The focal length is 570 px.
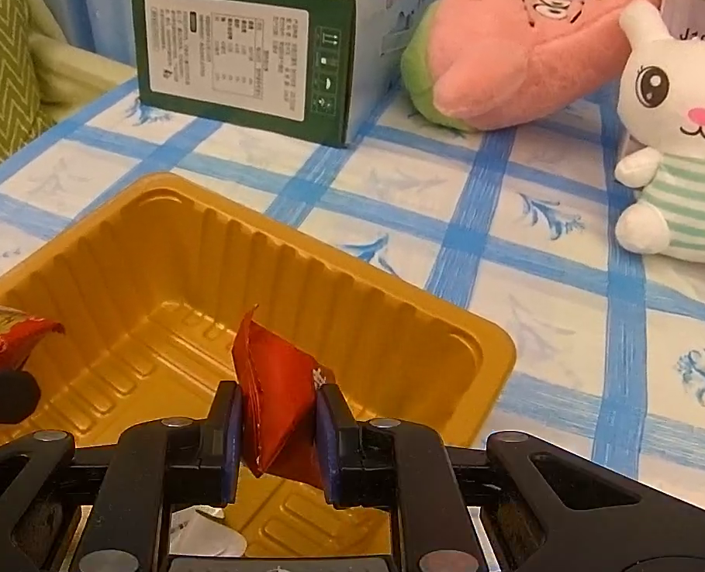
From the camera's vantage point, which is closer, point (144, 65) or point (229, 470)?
point (229, 470)

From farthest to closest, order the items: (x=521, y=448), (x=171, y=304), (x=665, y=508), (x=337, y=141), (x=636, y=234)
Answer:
(x=337, y=141), (x=636, y=234), (x=171, y=304), (x=521, y=448), (x=665, y=508)

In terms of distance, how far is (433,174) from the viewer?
0.444 meters

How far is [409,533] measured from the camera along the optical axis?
0.219ft

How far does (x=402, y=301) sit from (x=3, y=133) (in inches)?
41.14

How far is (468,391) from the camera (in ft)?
0.737

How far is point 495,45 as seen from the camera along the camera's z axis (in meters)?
0.422

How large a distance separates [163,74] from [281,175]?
157mm

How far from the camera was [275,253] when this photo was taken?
0.916 ft

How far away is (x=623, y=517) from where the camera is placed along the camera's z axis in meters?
0.066

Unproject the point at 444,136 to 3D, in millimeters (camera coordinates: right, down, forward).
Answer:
(81, -128, 489)

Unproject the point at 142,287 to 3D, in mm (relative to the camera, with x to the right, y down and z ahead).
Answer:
(-116, 1, 309)

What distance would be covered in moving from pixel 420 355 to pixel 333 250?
0.209 feet

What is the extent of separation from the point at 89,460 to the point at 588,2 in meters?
0.488

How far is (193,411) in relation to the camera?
0.277 metres

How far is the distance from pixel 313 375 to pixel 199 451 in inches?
2.09

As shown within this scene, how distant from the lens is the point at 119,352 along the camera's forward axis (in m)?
0.297

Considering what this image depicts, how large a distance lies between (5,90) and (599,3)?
1046 millimetres

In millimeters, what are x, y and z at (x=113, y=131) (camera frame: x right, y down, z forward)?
(-204, -134, 458)

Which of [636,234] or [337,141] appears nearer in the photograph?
[636,234]

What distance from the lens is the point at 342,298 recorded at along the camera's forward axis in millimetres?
270

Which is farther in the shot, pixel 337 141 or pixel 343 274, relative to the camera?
pixel 337 141

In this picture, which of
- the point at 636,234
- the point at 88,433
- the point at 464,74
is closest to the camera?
the point at 88,433
